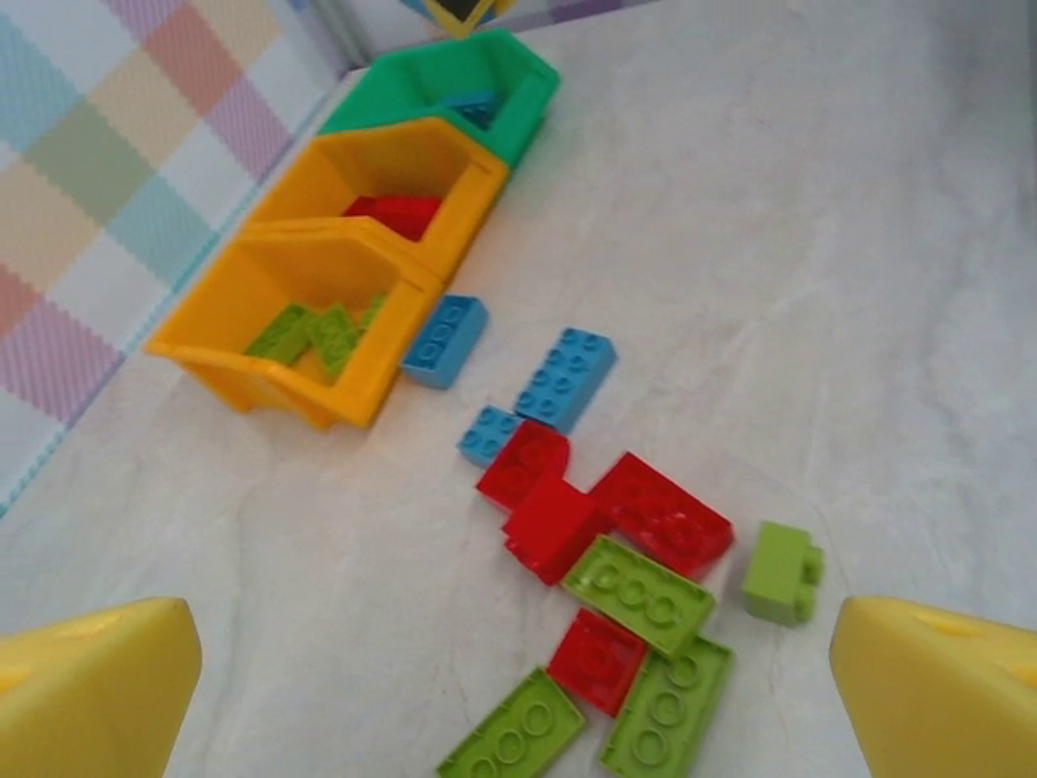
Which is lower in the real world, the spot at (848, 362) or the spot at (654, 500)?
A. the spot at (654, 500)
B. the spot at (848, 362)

B

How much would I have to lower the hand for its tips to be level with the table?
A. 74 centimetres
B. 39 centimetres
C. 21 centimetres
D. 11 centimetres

C

